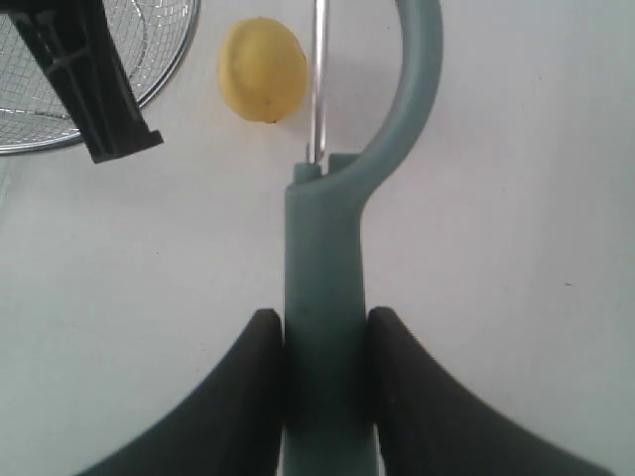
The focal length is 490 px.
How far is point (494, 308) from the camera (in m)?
0.33
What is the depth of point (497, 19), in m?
0.36
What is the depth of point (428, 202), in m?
0.34
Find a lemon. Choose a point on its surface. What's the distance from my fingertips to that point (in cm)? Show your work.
Where the fingertips would meet: pixel (323, 354), depth ≈ 12.0 cm
Lemon: pixel (261, 57), depth ≈ 28.0 cm
Forward = object depth − fingertip depth = 28.0 − 12.0 = 16.0 cm
Right of the fingertips ≈ -3.3 cm
Down from the fingertips ≈ -12.5 cm
Distance = √(forward² + right² + down²) = √(16.0² + (-3.3)² + (-12.5)²) = 20.6 cm
